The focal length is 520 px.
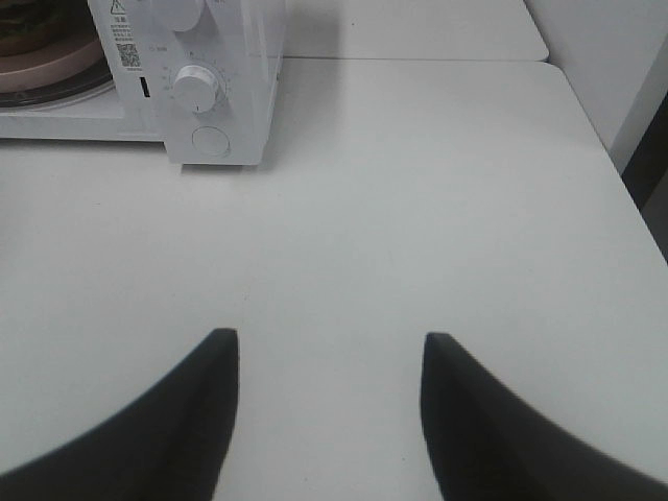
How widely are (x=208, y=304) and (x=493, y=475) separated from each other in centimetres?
36.8

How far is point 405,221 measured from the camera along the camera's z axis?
1.579ft

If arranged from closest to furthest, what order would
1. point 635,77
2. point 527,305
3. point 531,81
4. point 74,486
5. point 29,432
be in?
point 74,486, point 29,432, point 527,305, point 635,77, point 531,81

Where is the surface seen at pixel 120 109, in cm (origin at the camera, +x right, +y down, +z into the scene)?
(-20.7, -11.8, 50.8)

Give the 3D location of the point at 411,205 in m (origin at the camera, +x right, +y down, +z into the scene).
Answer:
(0.073, -0.025, 0.495)

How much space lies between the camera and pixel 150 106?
1.549 feet

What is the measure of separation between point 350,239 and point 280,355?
0.13 metres

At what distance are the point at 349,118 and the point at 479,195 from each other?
0.579 feet

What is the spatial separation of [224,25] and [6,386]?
315 millimetres

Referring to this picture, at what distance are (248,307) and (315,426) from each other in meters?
0.11

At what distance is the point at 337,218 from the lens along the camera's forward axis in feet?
1.59

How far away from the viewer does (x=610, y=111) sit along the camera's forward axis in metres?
0.54

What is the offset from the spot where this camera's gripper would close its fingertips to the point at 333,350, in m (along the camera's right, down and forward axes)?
(-0.002, 0.058, 0.274)

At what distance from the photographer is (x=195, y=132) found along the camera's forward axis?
49.3cm

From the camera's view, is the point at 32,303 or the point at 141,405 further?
the point at 32,303

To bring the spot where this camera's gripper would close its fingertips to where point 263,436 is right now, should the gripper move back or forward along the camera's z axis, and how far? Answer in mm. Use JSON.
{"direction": "forward", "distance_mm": 233}

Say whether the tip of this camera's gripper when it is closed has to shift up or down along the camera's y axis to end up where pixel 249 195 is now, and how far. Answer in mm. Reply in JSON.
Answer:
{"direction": "up", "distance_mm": 66}

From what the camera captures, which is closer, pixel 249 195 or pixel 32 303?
pixel 32 303

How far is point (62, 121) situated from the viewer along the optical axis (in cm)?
51.4

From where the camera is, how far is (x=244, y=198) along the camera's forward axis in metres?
0.51

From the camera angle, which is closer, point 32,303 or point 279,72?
point 32,303

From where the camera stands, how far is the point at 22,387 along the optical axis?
38.0 cm

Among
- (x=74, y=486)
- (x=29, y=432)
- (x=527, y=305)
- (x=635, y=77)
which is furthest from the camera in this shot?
(x=635, y=77)

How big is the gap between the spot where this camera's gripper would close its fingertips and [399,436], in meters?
0.26

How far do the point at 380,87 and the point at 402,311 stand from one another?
318mm

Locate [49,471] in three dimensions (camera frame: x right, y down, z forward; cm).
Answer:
(-3.4, 2.9, 6.3)

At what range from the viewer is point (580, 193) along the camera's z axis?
1.642 ft
